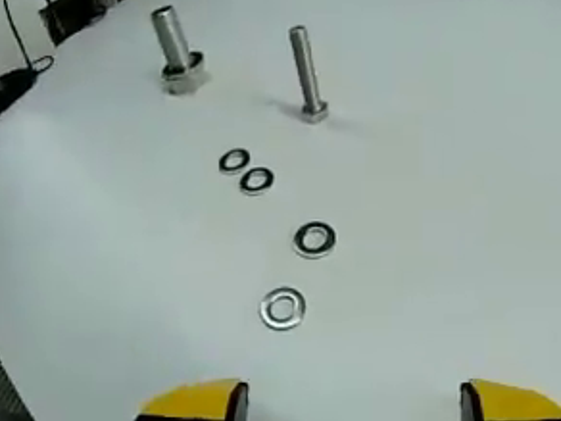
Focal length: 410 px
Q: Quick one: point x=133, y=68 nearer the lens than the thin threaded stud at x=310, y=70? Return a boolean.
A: False
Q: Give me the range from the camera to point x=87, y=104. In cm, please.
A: Roughly 35 centimeters
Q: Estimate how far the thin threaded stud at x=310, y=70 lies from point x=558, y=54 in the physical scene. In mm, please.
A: Roughly 195 millimeters
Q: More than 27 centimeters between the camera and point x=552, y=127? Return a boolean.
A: False
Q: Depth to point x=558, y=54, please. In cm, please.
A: Roughly 24 centimeters
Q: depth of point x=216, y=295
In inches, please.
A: Roughly 7 inches
